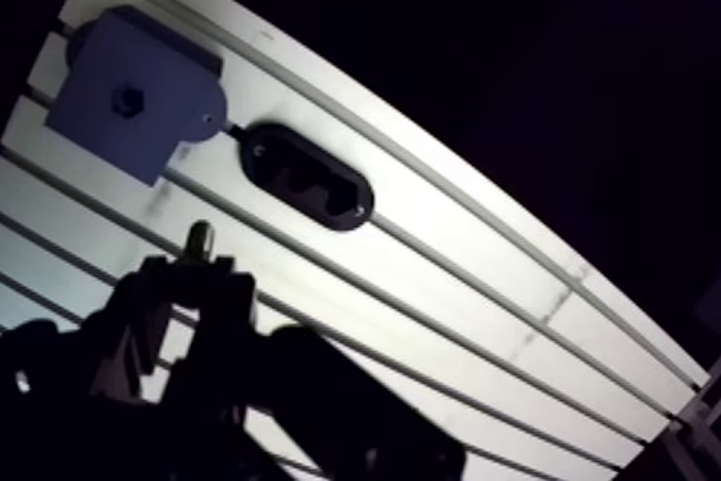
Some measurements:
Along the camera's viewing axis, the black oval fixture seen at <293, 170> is 35.1 centimetres out.
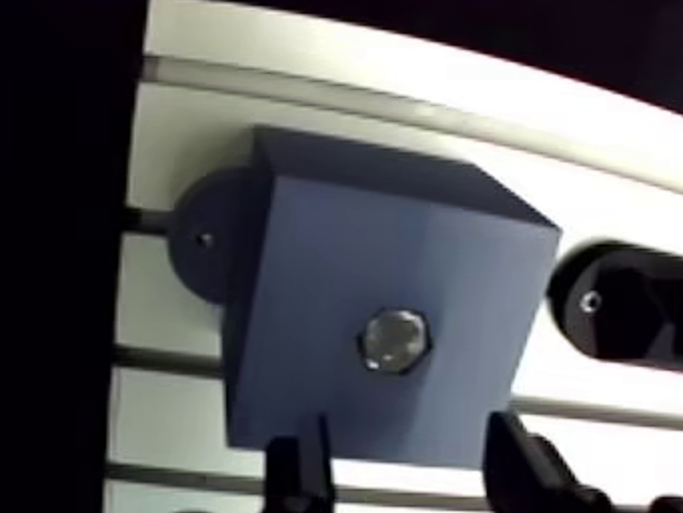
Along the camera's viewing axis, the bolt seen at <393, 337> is 19.3 centimetres out.
